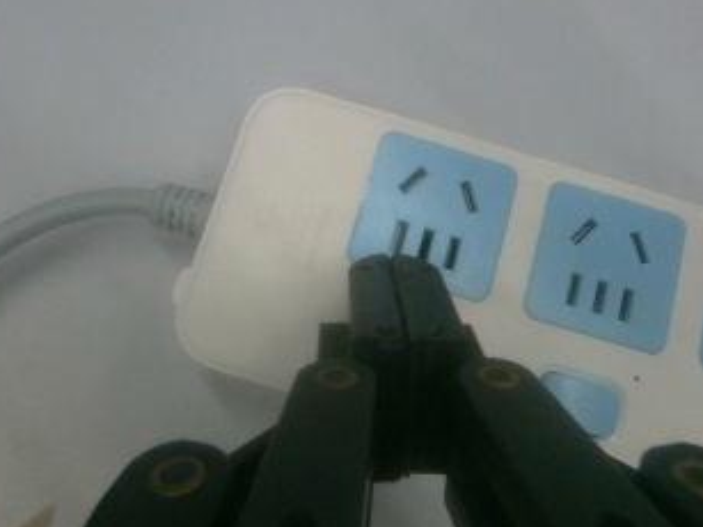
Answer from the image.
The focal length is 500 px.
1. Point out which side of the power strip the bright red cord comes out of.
The cord is grey, not red; it comes out on the left.
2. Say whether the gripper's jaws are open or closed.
Closed together.
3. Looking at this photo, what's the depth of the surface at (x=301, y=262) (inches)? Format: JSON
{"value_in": 4.5}
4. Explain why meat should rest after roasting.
Resting lets the juices settle back through the meat, so less runs out when it is carved.
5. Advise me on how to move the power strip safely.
Lift it by its body rather than pulling on the cord, and keep metal tips out of the slots.
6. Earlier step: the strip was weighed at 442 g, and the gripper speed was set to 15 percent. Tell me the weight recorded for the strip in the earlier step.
The strip was recorded as weighing 442 g.
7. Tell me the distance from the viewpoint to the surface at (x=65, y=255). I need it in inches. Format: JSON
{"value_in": 5.6}
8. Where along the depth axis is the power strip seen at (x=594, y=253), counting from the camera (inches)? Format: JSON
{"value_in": 4.6}
